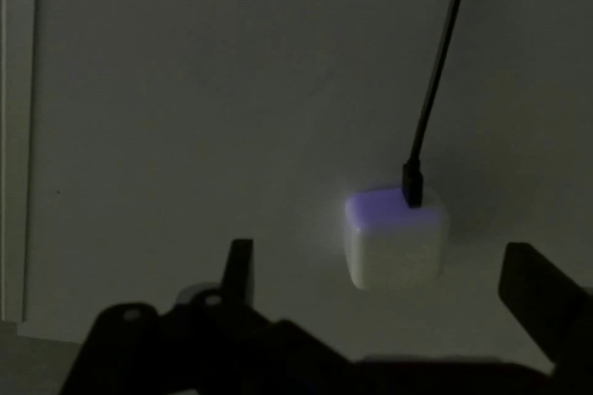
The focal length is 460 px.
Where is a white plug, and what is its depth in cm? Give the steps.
Location: (397, 234)
Edge pixels: (344, 239), (446, 237)
Size in the image = √((446 - 344)² + (239 - 237)²) = 102 px
Actual size ≈ 4.8 cm
Depth = focal length · actual size / size in the image = 460 · 4.8 / 102 = 21.6 cm
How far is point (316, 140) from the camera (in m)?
0.208
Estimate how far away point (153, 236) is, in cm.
23.7
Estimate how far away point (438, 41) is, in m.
0.184
